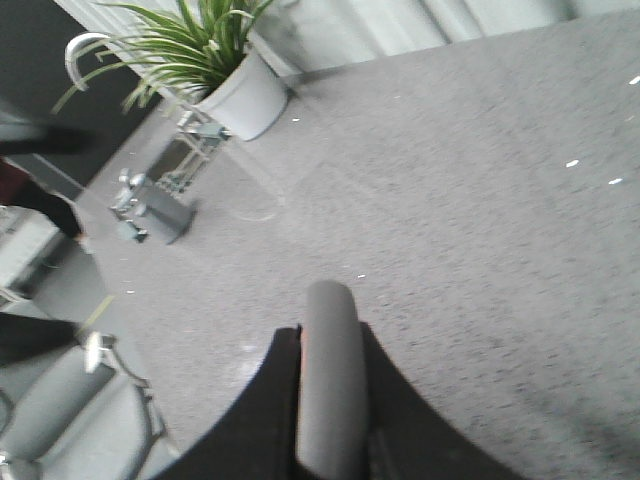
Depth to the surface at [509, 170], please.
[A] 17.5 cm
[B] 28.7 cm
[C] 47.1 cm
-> [C]
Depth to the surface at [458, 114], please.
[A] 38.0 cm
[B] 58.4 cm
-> [B]
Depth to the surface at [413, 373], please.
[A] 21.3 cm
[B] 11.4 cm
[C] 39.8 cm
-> [C]
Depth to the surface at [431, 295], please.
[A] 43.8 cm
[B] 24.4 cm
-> [A]
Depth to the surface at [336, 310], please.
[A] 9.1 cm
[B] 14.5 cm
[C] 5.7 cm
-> [A]
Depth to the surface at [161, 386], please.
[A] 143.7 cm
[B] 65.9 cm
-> [B]
